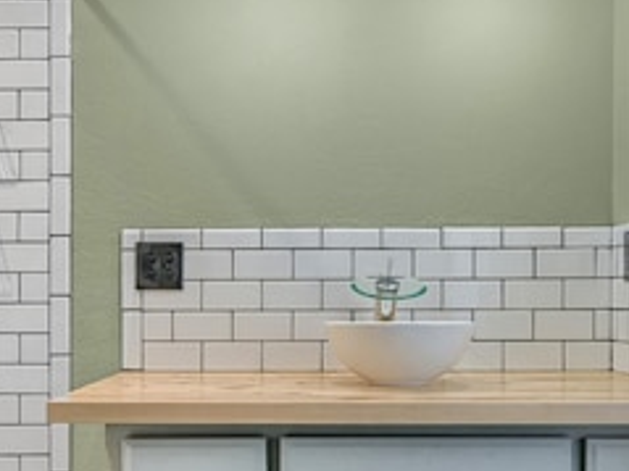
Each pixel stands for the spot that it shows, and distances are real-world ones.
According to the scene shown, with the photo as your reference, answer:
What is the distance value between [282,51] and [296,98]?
136 mm

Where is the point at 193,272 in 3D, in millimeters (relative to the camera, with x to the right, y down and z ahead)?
(-341, 107, 2123)

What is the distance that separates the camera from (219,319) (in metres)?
2.11

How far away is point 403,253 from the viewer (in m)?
2.16

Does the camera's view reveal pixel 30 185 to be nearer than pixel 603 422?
No

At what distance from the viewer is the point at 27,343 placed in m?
2.08

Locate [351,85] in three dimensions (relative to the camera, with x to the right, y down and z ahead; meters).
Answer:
(0.09, -0.40, 2.22)

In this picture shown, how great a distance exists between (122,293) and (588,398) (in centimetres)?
124

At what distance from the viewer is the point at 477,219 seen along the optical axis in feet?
7.21

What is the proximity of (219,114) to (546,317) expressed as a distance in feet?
3.47

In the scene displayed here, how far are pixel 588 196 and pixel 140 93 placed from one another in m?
1.26

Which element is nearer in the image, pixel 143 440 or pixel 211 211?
pixel 143 440

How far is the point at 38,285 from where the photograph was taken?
210 centimetres

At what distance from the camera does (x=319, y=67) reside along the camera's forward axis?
2.22 m

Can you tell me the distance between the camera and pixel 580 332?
2.17 metres

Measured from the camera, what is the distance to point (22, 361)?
208cm

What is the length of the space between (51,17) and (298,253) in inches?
37.4

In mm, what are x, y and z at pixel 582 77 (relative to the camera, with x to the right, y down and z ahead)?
(720, -416, 2251)

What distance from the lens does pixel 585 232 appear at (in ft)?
7.23

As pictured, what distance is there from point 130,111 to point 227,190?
35cm

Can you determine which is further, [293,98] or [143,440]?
[293,98]
